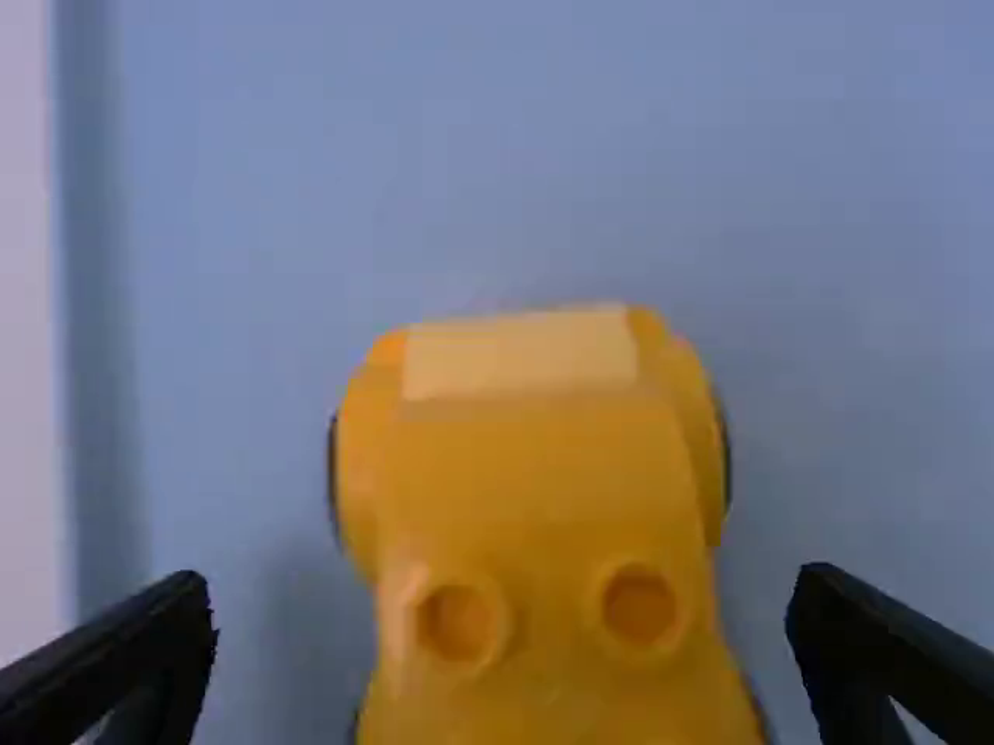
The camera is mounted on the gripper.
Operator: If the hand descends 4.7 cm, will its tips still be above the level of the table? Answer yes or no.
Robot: no
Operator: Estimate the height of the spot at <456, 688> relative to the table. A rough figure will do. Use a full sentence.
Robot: Relative to the table, the height of the spot at <456, 688> is 6 cm.
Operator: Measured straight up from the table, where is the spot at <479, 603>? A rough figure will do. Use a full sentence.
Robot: The spot at <479, 603> is 6 cm above the table.
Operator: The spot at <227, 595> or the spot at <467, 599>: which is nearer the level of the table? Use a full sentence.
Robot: The one that's lower is the spot at <227, 595>.
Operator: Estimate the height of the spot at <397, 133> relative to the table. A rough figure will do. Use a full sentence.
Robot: The spot at <397, 133> is 0 cm above the table.
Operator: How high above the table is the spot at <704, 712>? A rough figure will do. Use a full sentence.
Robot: Relative to the table, the height of the spot at <704, 712> is 6 cm.
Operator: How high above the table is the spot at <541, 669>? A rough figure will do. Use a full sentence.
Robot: The spot at <541, 669> is 6 cm above the table.
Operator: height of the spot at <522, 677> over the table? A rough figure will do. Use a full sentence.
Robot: Relative to the table, the height of the spot at <522, 677> is 6 cm.
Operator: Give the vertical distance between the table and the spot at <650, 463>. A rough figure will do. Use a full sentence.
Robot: The spot at <650, 463> is 6 cm above the table.
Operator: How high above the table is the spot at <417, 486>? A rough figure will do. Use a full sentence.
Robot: Relative to the table, the height of the spot at <417, 486> is 6 cm.
